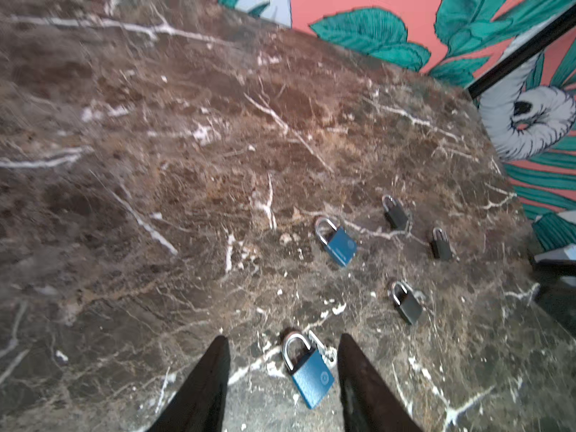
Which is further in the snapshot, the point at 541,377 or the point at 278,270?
the point at 541,377

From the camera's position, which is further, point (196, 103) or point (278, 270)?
point (196, 103)

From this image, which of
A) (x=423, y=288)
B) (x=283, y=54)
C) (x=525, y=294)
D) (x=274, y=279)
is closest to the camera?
(x=274, y=279)

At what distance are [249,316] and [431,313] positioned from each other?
0.882 feet

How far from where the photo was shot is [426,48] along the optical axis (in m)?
0.582

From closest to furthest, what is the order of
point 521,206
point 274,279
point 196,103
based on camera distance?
point 274,279, point 196,103, point 521,206

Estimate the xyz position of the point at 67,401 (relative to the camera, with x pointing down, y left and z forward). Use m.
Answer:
(0.130, 0.166, 0.180)

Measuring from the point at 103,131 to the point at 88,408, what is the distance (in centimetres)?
23.6

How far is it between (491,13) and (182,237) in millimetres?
755

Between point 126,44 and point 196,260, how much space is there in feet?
0.892

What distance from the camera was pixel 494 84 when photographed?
684 mm

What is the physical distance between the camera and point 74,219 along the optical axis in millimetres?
216

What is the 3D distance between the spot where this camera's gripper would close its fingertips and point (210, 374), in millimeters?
30

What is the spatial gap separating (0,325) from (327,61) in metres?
0.536

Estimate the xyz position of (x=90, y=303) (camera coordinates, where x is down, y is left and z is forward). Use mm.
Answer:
(70, 169, 203)

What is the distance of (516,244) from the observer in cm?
51.1

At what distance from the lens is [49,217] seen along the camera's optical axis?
208mm

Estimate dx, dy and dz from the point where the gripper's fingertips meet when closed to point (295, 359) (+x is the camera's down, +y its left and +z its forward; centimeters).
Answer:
(9.2, -1.1, 16.4)

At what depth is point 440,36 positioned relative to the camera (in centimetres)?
55.6

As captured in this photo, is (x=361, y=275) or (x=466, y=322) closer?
(x=361, y=275)

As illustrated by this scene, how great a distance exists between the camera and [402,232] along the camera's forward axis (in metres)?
0.388

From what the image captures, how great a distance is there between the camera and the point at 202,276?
247 millimetres

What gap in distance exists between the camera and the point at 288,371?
0.253 m

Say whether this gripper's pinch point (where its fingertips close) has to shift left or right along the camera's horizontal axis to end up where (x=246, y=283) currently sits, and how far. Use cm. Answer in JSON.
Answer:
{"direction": "left", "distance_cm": 4.2}

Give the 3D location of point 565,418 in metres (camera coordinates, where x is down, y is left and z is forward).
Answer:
(0.292, -0.428, 0.401)

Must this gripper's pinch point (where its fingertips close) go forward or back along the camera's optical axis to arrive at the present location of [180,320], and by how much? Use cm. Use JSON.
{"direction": "forward", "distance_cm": 13.1}

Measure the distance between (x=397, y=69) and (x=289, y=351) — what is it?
589mm
